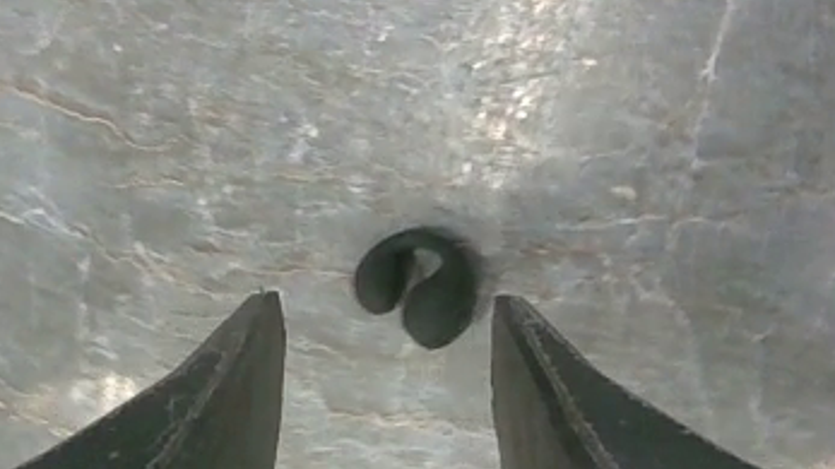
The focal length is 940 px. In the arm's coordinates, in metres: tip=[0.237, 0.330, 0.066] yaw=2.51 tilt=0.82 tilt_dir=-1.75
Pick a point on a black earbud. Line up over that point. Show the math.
Black earbud: pixel (422, 268)
Spot straight below the gripper: (501, 251)
Offset right in the picture ≈ -0.017 m
Offset up in the picture ≈ -0.005 m
Picture right, in the arm's axes = (cos(yaw), sin(yaw)) = (cos(2.51), sin(2.51)) = (-0.807, 0.590)
Picture up, in the arm's axes = (-sin(yaw), cos(yaw)) = (-0.590, -0.807)
Move = offset right × picture right + offset up × picture up = -0.017 × (-0.807, 0.590) + (-0.005) × (-0.590, -0.807) = (0.017, -0.006) m
New position = tip + move = (0.237, 0.330) + (0.017, -0.006) = (0.254, 0.324) m
Length of the move = √(0.017² + (-0.006)²) = 0.018 m
Lined up already (within 0.02 m)? 0.018 < 0.02, so yes
